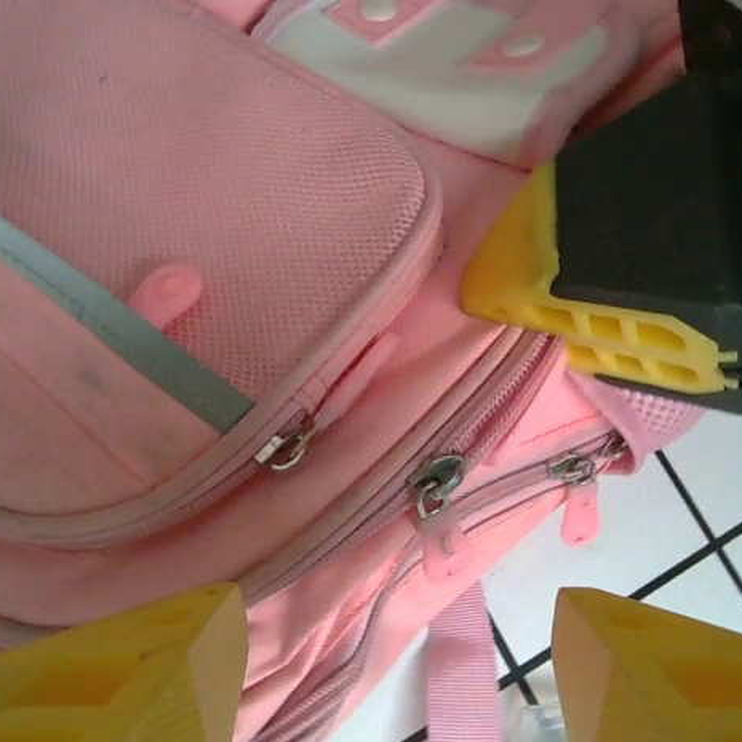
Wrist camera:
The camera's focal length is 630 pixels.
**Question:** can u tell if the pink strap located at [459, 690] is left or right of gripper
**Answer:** right

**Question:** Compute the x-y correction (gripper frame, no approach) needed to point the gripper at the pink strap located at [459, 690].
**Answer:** right: 25 mm and down: 134 mm

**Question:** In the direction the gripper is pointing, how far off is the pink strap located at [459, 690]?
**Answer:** ~93 mm

